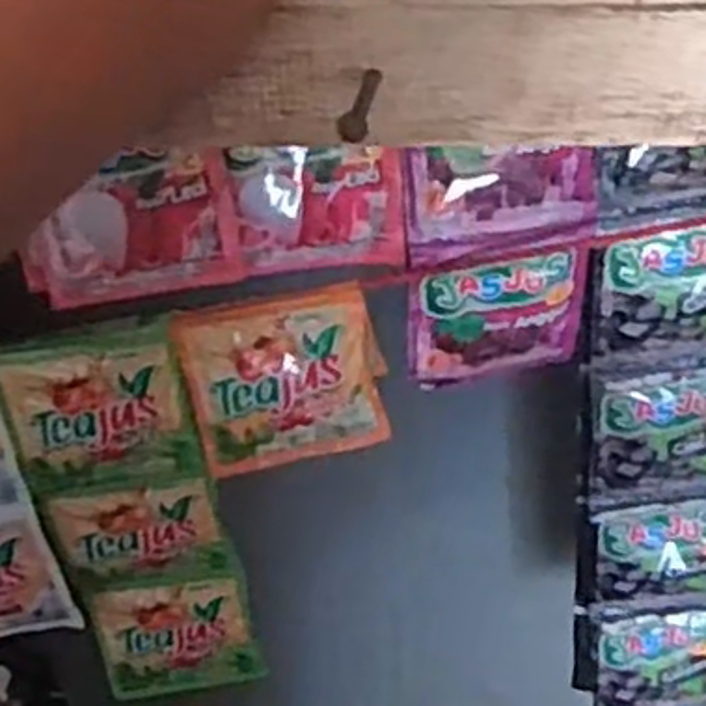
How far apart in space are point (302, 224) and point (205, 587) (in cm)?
18.8

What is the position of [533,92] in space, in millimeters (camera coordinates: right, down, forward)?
(42, -61, 270)

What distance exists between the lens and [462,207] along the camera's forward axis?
0.440 meters

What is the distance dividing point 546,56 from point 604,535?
34.5 centimetres

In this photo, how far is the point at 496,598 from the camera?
76.2 cm

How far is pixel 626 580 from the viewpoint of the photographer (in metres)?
0.578

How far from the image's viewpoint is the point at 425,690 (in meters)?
0.811

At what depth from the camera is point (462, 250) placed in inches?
17.58

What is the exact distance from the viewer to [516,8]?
0.845 feet

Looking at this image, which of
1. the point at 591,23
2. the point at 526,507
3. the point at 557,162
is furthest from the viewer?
the point at 526,507

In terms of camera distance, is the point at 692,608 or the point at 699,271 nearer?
the point at 699,271

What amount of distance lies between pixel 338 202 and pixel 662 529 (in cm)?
24.0

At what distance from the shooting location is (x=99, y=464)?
0.483m

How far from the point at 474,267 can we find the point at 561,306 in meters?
0.047

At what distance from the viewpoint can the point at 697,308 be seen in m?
0.485

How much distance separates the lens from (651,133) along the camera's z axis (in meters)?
0.273

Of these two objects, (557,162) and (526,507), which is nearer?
(557,162)

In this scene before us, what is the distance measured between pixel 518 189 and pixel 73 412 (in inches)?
7.66

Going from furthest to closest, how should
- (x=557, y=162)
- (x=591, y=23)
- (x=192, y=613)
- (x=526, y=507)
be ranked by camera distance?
(x=526, y=507), (x=192, y=613), (x=557, y=162), (x=591, y=23)

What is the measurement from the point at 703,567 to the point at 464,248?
9.09 inches

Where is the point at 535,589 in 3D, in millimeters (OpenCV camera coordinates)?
(119, 154, 758)

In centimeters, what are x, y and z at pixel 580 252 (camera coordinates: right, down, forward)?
(9.0, -4.0, 45.8)

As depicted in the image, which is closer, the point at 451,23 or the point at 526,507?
the point at 451,23
